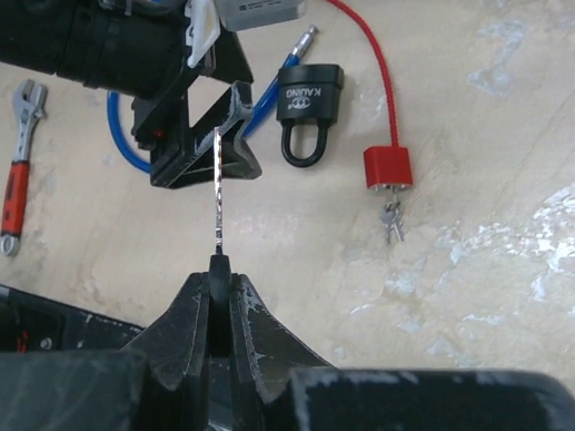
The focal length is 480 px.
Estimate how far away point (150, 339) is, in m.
0.090
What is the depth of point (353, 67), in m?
0.424
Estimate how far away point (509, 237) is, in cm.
33.5
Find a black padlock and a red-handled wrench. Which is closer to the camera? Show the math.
Black padlock: at (308, 81), depth ≈ 41.7 cm
Red-handled wrench: at (30, 92), depth ≈ 70.8 cm
Compare the depths: 41.7 < 70.8
Closer: black padlock
